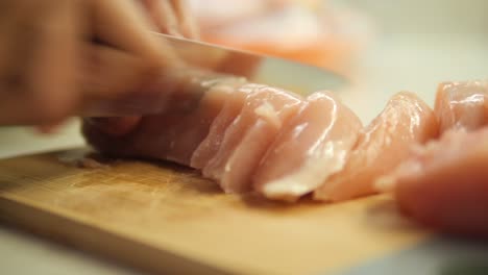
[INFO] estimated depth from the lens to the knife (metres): 0.601
